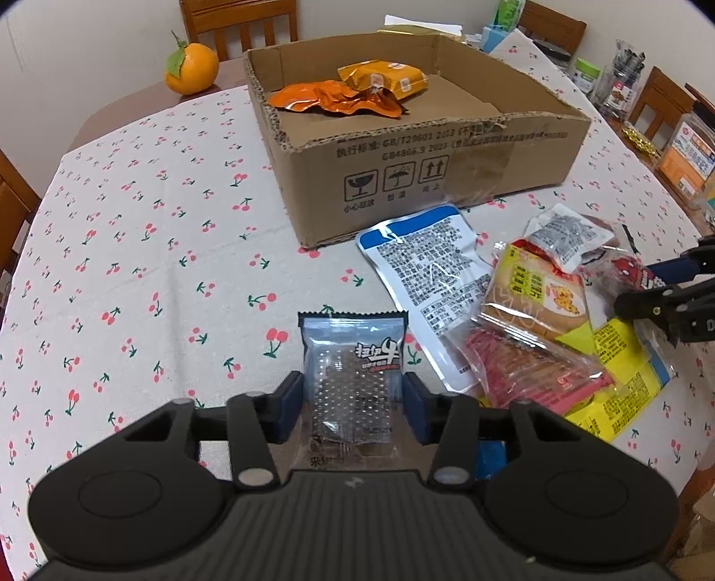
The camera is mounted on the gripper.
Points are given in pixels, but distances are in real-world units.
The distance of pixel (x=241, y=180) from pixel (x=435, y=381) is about 0.211 m.
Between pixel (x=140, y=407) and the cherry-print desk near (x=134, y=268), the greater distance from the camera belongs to the cherry-print desk near (x=134, y=268).
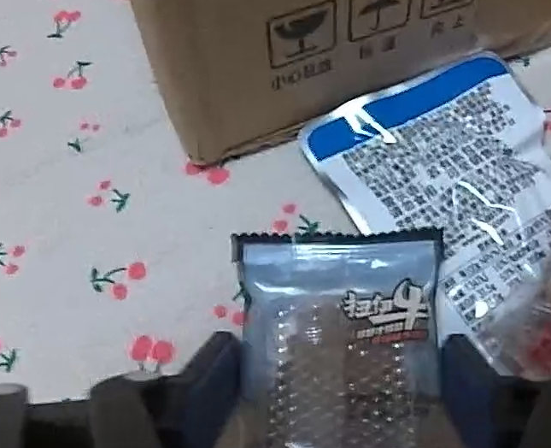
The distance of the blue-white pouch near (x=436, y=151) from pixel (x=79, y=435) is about 0.133 m.
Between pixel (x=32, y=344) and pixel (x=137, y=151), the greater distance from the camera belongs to pixel (x=137, y=151).
